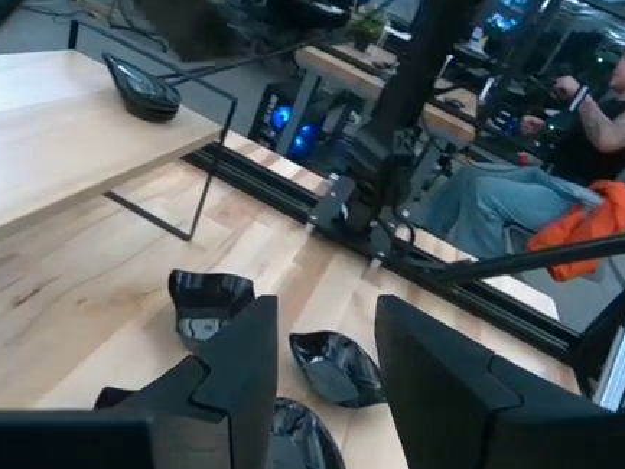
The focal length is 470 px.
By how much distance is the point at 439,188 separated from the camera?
235.5 centimetres

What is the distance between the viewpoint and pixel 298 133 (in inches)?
82.27

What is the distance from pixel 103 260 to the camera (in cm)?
47.1

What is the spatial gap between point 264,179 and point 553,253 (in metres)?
0.413

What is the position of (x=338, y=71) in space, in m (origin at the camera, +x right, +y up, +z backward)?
(0.100, 0.650, -1.878)

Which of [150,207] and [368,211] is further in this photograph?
[368,211]

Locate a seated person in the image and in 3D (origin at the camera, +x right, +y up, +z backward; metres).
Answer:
[573, 162], at (1.113, 0.308, -2.052)

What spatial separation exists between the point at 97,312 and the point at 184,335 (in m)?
0.082

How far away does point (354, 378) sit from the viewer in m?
0.436

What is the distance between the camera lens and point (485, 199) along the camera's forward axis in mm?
2116

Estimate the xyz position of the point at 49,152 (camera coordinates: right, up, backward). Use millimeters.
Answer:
(-188, 59, -323)

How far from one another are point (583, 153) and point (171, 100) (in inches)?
80.78

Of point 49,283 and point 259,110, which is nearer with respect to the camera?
point 49,283

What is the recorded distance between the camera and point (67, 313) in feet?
1.310

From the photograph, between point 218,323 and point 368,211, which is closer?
point 218,323

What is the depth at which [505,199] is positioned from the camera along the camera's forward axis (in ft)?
6.804

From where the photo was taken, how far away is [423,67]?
1.841 feet

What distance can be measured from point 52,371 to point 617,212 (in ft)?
7.015
